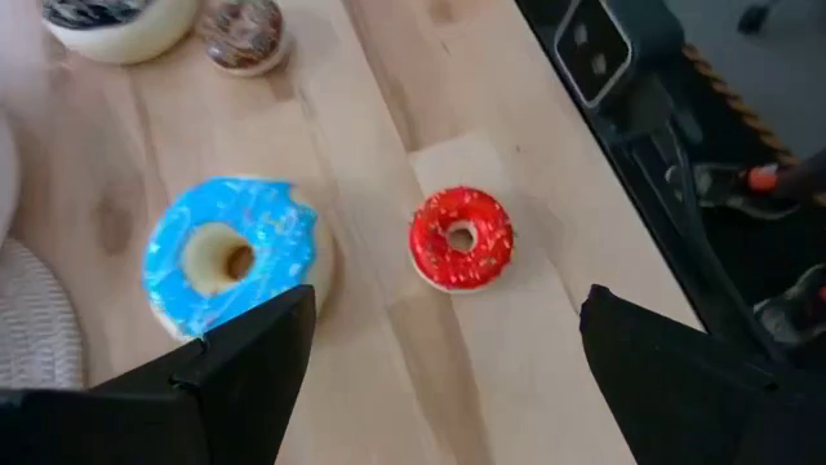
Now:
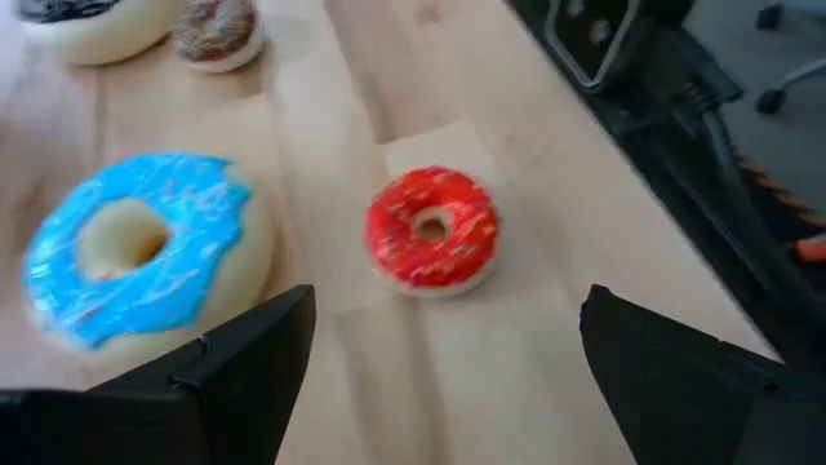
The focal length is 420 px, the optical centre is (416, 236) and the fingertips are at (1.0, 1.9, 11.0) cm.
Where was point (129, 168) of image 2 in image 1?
[209, 194]
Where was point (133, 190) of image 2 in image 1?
[218, 215]
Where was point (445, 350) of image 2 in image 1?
[471, 333]
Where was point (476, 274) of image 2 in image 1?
[497, 276]
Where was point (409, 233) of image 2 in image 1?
[446, 245]
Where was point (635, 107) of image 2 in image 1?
[621, 122]
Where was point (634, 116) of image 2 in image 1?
[620, 130]
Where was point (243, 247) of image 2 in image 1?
[317, 264]
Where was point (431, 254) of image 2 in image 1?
[465, 265]
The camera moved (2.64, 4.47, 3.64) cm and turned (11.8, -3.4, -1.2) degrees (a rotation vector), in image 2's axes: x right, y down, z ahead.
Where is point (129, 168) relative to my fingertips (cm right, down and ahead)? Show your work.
Match in image 1: (209, 194)
Lens distortion: small
Without the rotation = (209, 194) rotated by (-11.8, 3.4, 1.2) degrees = (239, 277)
Parallax in x = 239 - 129 = 110 px
Pixels from centre = 239 - 416 = -177 px
Depth = (focal length * move right - pixels from centre * move ahead) / parallax = (420 * 2.64 - (-177) * 3.64) / 110 = (1108.8 - (-644.28)) / 110 = 1753.08 / 110 = 15.9 cm
Right of the camera = (x - centre x) * depth / focal length = (129 - 416) * 15.9 / 420 = -10.9 cm
Down from the camera = (y - centre y) * depth / focal length = (168 - 236) * 15.9 / 420 = -2.6 cm
Offset = (right, down, depth) - fingertips = (-10.9, -2.6, 15.9) - (1.0, 1.9, 11.0) = (-11.9, -4.5, 4.9) cm
Between the fingers? no
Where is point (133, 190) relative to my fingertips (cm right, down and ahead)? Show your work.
Match in image 1: (218, 215)
Lens distortion: small
Without the rotation = (218, 215) rotated by (-11.8, 3.4, 1.2) degrees = (246, 298)
Parallax in x = 246 - 133 = 113 px
Pixels from centre = 246 - 416 = -170 px
Depth = (focal length * move right - pixels from centre * move ahead) / parallax = (420 * 2.64 - (-170) * 3.64) / 113 = (1108.8 - (-618.8)) / 113 = 1727.6 / 113 = 15.3 cm
Right of the camera ~ -10.5 cm
Down from the camera ~ -1.7 cm
Offset = (right, down, depth) - fingertips = (-10.5, -1.7, 15.3) - (1.0, 1.9, 11.0) = (-11.5, -3.6, 4.3) cm
Between the fingers? no
